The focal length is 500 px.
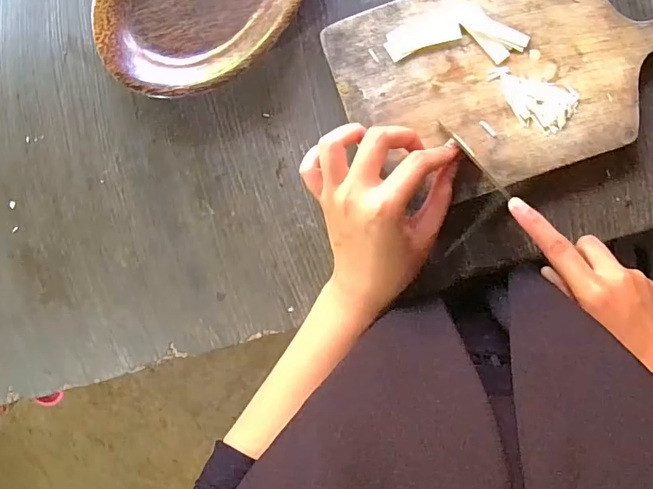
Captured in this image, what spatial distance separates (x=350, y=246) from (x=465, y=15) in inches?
7.40

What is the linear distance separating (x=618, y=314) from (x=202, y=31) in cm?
37.6

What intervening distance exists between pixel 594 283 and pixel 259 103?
0.28 meters

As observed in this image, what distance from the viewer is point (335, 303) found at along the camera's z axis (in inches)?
13.94

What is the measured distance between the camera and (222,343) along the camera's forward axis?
42.7cm

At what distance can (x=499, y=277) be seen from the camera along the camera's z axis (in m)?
0.35

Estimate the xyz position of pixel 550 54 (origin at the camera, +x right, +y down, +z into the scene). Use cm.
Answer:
(15.8, -14.5, 32.0)

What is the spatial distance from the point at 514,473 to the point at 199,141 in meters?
0.34

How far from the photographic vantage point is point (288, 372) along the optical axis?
367mm

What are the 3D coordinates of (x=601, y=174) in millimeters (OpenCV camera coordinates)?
(212, -59, 341)

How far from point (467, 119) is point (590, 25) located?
4.88 inches

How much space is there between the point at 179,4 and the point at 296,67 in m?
0.12

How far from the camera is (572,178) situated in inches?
13.62

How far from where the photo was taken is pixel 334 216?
1.109 ft

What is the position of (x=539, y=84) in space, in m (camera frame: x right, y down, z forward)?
(0.151, -0.121, 0.326)

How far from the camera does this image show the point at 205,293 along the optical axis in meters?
0.42

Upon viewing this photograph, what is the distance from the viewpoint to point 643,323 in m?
0.27

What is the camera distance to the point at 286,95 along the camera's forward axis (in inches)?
14.80
